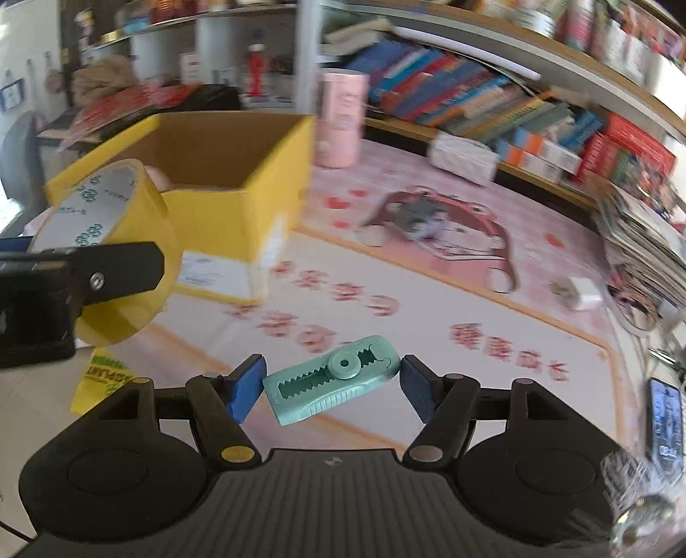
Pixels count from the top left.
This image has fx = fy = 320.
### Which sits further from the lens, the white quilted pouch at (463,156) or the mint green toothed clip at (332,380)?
the white quilted pouch

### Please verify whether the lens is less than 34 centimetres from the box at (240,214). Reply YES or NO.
YES

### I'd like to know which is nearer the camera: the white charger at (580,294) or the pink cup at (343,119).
the white charger

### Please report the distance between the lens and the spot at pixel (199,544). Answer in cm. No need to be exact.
3 centimetres

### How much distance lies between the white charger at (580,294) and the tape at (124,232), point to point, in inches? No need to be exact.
18 inches

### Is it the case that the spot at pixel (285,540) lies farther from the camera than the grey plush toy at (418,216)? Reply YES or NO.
NO

